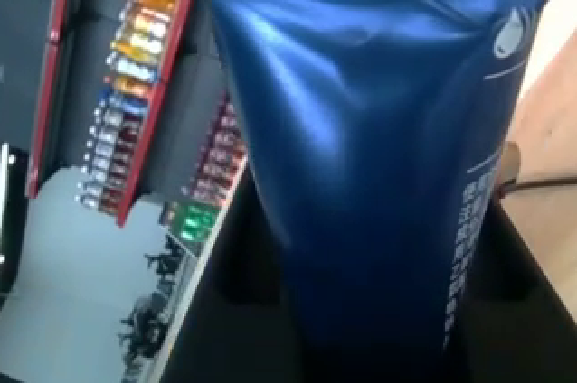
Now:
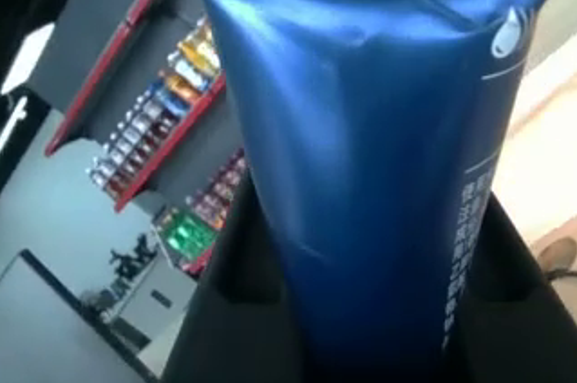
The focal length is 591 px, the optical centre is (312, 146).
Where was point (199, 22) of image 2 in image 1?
[122, 16]
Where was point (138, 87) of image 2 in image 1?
[91, 101]
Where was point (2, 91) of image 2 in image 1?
out of view
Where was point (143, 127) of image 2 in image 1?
[112, 137]
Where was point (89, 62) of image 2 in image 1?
[35, 93]
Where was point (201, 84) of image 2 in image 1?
[149, 75]
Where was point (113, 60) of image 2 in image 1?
[55, 83]
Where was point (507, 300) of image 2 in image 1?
on the gripper
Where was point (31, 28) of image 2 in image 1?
out of view
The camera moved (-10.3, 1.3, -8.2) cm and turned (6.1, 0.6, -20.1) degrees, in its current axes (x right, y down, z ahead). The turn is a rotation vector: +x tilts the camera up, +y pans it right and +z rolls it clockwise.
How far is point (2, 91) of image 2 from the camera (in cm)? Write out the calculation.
In image 1: out of view, so can't triangulate
Estimated depth: about 480.4 cm
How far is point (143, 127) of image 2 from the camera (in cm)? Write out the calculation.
In image 1: (112, 137)
Lens distortion: small
Corrected for the turn = (112, 137) rotated by (-6.1, -0.6, 20.1) degrees = (110, 129)
Parallax in x = 110 - 143 = -33 px
Pixels from centre = 110 - 312 = -202 px
Depth = (focal length * move right - pixels from centre * move ahead) / parallax = (591 * (-10.3) - (-202) * (-8.2)) / (-33) = (-6087.3 - 1656.4) / (-33) = -7743.7 / (-33) = 234.7 cm
